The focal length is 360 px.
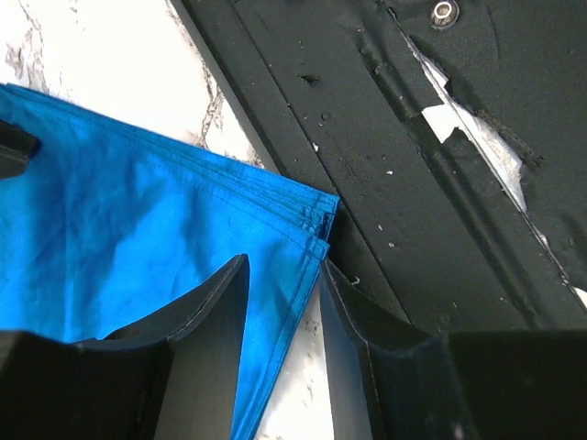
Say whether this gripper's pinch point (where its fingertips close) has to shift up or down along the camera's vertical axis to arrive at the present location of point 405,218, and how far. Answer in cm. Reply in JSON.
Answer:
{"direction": "up", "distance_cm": 2.1}

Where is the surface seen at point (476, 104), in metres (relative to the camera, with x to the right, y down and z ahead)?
(0.071, -0.047, 0.140)

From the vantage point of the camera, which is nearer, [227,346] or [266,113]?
[227,346]

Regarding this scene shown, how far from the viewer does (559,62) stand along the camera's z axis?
5.05 inches

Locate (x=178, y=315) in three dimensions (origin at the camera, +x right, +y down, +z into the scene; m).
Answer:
(-0.029, 0.022, 0.087)

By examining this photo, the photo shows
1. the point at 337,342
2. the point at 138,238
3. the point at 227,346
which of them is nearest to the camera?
the point at 337,342

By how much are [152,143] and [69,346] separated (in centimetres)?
18.0

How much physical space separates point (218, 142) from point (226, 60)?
0.043m

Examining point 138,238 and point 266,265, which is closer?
point 266,265

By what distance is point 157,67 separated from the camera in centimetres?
20.5

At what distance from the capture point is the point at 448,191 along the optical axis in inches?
5.77

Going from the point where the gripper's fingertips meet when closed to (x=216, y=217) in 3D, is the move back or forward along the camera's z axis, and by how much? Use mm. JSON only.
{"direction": "forward", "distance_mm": 32}

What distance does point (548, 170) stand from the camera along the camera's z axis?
0.130m

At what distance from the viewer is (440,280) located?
14.9 cm

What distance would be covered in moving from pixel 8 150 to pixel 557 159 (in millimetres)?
273

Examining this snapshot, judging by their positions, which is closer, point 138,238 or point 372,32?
point 372,32

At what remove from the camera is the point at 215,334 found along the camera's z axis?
0.304 feet

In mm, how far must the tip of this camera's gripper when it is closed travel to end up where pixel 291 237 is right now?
19

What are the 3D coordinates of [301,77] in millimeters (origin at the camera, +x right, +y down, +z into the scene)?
(3, -70, 171)

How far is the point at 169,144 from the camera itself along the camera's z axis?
0.199 metres

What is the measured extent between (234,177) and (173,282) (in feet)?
0.224

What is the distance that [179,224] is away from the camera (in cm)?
19.4

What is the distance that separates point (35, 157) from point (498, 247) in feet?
0.898

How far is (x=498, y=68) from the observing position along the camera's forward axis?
0.136 m

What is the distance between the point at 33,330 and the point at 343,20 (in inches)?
10.74

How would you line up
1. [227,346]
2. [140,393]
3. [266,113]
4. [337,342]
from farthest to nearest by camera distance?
[266,113]
[227,346]
[337,342]
[140,393]

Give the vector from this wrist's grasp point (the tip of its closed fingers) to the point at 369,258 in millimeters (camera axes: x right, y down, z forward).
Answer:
(39, -4, 13)
